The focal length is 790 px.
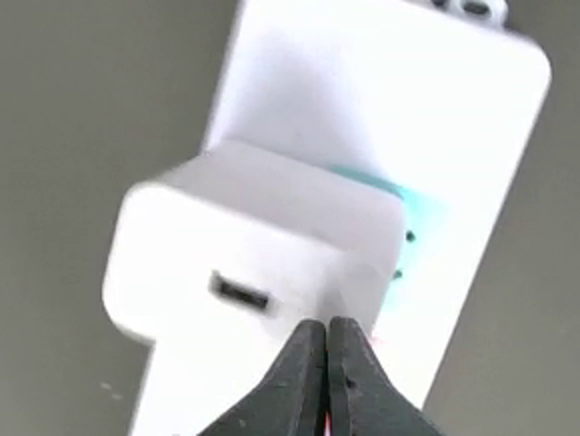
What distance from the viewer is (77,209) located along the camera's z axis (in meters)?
0.252

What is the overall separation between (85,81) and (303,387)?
0.162m

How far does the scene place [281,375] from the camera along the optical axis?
111mm

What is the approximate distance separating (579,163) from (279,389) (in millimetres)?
147

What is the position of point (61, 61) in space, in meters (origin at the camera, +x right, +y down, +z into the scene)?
(-0.068, -0.047, 0.241)

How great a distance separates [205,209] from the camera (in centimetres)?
15.1

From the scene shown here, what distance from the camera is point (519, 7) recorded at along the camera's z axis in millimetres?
211

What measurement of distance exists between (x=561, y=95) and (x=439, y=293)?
0.066 meters

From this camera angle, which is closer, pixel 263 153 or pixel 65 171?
pixel 263 153

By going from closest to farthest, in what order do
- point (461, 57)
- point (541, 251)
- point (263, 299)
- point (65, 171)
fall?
1. point (263, 299)
2. point (461, 57)
3. point (541, 251)
4. point (65, 171)

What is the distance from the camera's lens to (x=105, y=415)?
0.271 meters

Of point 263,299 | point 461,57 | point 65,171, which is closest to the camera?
point 263,299

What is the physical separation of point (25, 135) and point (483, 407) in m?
0.167

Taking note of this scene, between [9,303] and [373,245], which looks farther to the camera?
[9,303]

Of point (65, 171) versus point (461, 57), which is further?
point (65, 171)

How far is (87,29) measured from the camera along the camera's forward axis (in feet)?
0.776

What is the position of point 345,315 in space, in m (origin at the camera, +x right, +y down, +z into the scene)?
(0.010, 0.018, 0.147)

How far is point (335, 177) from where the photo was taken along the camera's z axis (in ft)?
0.624

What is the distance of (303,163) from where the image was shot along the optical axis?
195mm

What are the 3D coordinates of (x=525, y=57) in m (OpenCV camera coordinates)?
(0.058, -0.039, 0.189)

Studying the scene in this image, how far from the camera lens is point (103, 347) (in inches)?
10.40

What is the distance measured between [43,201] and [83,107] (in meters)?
0.034

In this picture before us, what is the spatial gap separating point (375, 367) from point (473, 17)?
0.429 feet
